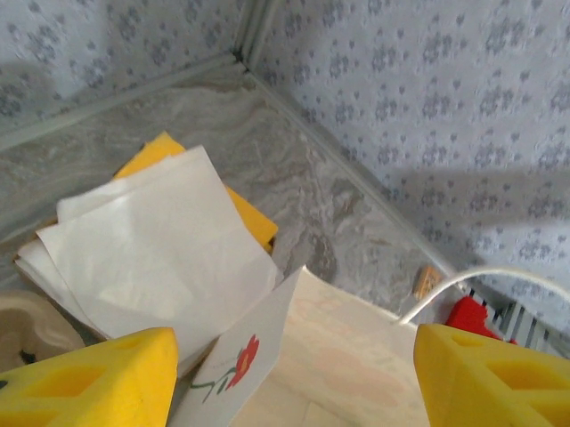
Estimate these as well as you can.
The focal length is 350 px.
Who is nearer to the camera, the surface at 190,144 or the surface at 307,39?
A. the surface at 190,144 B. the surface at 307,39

A.

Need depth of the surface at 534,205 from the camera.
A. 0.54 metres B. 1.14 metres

A.

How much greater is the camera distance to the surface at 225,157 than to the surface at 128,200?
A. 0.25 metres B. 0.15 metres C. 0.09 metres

B.

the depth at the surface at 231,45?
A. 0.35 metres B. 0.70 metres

B.

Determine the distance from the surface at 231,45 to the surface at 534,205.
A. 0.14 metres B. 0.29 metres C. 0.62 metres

C.

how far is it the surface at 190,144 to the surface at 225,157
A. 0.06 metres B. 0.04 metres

A.

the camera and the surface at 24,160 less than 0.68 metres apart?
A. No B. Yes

B.

